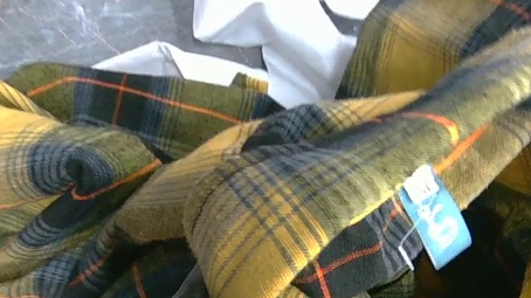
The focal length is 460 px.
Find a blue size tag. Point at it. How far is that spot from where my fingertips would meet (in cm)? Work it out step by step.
Where the fingertips would meet: at (225, 267), depth ≈ 14.9 cm
Blue size tag: at (433, 217), depth ≈ 14.8 cm
Ahead = object depth - fingertip depth = 14.8 - 14.9 = -0.1 cm
Right of the fingertips ≈ 6.8 cm
Down from the fingertips ≈ -1.6 cm
Total distance = sqrt(ahead^2 + right^2 + down^2) = sqrt((-0.1)^2 + 6.8^2 + (-1.6)^2) = 7.0 cm
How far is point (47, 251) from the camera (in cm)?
17.5
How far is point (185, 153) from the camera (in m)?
0.261
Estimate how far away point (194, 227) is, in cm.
11.3
